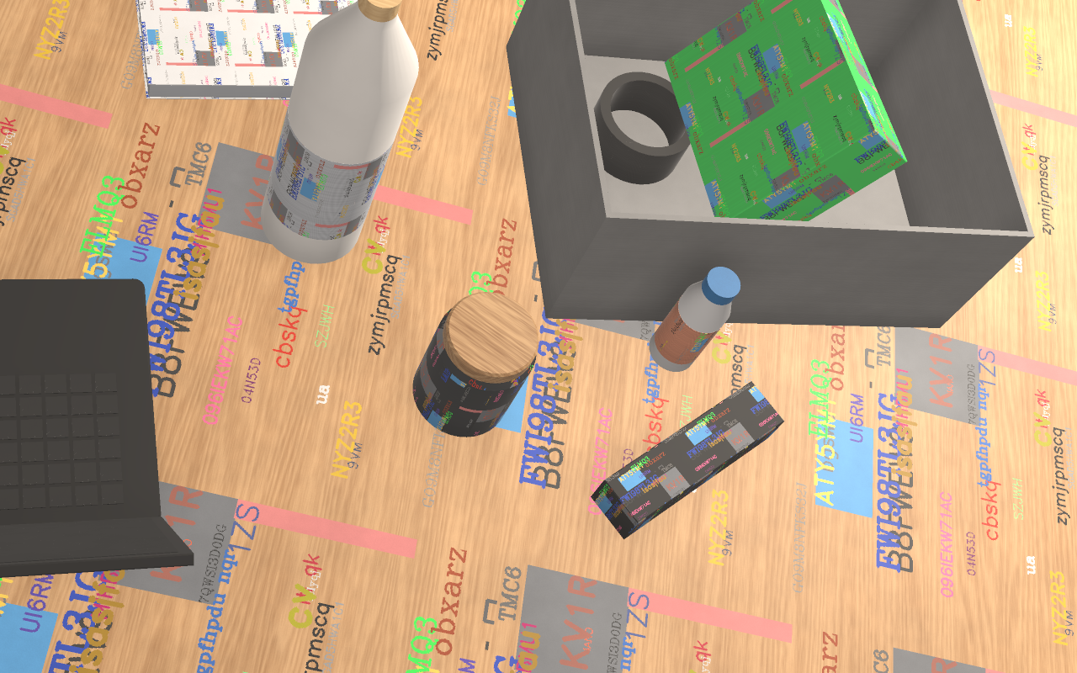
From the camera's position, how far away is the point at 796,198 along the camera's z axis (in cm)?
140.5

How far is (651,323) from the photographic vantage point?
1.47 m

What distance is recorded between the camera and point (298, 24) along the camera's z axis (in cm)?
148.9

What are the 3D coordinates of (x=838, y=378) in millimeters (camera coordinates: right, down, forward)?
(278, 39, 1502)

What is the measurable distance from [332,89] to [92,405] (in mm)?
315

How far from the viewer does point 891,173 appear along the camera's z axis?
1638 millimetres

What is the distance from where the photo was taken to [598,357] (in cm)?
143.8

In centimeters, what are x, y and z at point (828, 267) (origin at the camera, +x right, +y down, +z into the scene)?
(25.4, -6.1, 142.3)

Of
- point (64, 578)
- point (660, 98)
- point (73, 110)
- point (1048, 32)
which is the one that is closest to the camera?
point (64, 578)

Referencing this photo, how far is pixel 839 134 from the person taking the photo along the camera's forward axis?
4.504ft

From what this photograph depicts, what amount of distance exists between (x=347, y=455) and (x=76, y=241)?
288mm

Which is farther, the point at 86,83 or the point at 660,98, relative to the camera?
the point at 660,98

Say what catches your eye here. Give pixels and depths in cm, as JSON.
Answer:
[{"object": "jar", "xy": [475, 364], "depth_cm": 126.6}, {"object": "box", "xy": [686, 459], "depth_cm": 137.0}]

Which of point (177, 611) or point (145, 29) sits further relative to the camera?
point (145, 29)

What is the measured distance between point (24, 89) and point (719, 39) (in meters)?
0.62

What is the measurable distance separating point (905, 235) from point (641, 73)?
311mm

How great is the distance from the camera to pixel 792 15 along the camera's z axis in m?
1.46

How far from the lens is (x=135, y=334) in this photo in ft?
4.29
